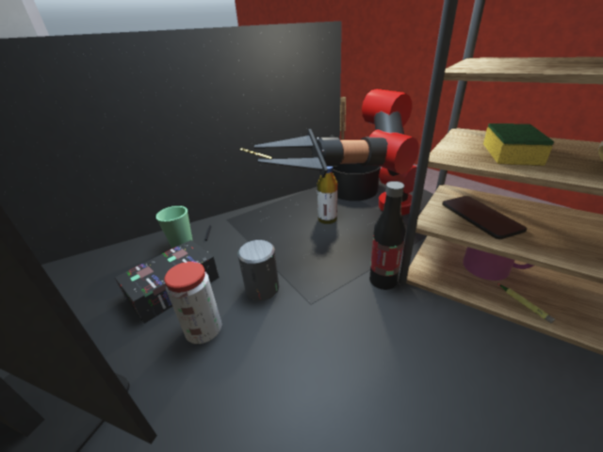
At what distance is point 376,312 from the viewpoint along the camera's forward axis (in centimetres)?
59.1

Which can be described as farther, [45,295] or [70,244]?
[70,244]

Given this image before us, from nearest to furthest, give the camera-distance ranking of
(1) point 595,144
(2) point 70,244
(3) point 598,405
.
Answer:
1. (3) point 598,405
2. (1) point 595,144
3. (2) point 70,244

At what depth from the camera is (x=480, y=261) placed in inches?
24.56

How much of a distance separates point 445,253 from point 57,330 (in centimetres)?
72.0

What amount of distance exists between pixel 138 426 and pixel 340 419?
28.0 cm

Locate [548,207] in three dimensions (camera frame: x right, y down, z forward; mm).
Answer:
(504, -37, 611)

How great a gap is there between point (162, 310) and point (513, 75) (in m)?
0.709

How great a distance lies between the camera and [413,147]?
0.639 m

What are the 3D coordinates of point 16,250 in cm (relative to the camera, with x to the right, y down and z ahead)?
(-15.4, 1.3, 16.2)

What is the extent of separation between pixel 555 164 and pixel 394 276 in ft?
1.066

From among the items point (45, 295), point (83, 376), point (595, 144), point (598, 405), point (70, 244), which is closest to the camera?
point (45, 295)

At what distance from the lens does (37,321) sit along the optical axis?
0.680ft

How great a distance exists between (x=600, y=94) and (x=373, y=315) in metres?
2.594

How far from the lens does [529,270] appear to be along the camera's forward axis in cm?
65.0

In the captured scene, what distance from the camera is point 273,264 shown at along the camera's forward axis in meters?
0.603

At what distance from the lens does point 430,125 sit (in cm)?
46.8

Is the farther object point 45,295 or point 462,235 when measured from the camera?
point 462,235

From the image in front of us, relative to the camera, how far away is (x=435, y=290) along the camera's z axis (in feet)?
2.028

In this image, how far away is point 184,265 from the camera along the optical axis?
51.6 cm

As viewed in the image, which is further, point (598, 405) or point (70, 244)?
point (70, 244)

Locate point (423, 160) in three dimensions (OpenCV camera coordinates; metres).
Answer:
(0.203, -0.109, 0.499)

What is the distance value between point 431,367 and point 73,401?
1.589 feet
